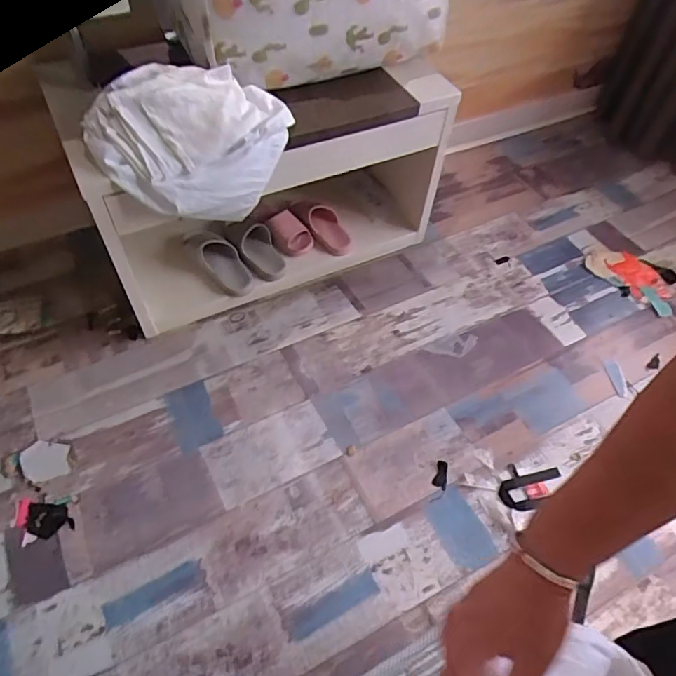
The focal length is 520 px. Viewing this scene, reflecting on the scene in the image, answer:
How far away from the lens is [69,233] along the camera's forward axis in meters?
1.320

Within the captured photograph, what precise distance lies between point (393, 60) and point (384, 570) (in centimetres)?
113.4

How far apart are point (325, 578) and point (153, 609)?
33.2cm

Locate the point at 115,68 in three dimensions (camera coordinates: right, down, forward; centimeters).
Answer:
(-44.9, -54.3, 104.2)

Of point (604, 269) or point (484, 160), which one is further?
point (484, 160)

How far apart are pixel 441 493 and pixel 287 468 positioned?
347 millimetres

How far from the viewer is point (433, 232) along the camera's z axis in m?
1.640

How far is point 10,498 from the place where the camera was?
106.7 centimetres

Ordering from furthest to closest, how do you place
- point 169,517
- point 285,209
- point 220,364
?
point 285,209, point 220,364, point 169,517

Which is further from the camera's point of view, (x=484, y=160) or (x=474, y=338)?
(x=484, y=160)

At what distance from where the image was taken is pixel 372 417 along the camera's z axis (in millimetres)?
1239

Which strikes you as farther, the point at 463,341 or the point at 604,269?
the point at 604,269

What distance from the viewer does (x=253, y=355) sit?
1326mm

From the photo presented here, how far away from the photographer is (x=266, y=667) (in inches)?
36.41

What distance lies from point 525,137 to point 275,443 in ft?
4.787

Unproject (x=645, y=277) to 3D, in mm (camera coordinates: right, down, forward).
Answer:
(931, -184, 1565)

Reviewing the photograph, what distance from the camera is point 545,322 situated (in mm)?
1460

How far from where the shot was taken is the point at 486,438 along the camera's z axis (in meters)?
1.235

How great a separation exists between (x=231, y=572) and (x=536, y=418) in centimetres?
78.9

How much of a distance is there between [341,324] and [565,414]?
61.2 cm

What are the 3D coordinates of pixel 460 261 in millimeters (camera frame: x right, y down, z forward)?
(375, -233, 1582)

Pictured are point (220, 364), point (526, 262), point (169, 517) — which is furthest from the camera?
point (526, 262)

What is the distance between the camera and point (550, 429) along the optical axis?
1259 millimetres
